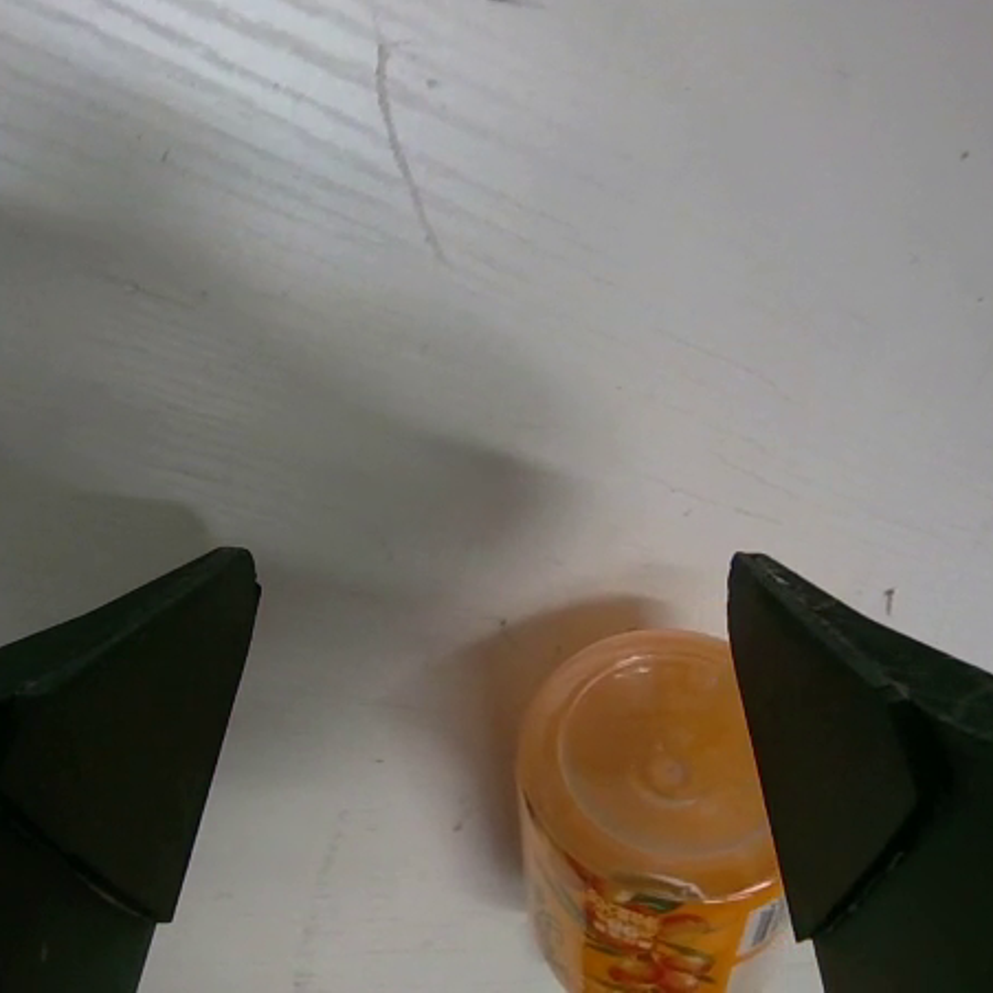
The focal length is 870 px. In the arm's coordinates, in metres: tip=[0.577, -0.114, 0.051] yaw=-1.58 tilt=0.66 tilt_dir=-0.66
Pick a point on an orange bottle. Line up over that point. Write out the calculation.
Orange bottle: pixel (662, 820)
Going straight down, the gripper lands at: (419, 495)
Offset right in the picture ≈ 0.023 m
Offset up in the picture ≈ -0.045 m
Picture right, in the arm's axes = (cos(yaw), sin(yaw)) = (cos(-1.58), sin(-1.58)) = (-0.009, -1.000)
Picture up, in the arm's axes = (-sin(yaw), cos(yaw)) = (1.000, -0.009)
Move = offset right * picture right + offset up * picture up = 0.023 * (-0.009, -1.000) + (-0.045) * (1.000, -0.009) = (-0.045, -0.023) m
Target = tip + move = (0.577, -0.114) + (-0.045, -0.023) = (0.532, -0.137) m
Distance to move = sqrt((-0.045)^2 + (-0.023)^2) = 0.051 m
Lined up to begin with (within 0.02 m)? 0.051 >= 0.02, so no
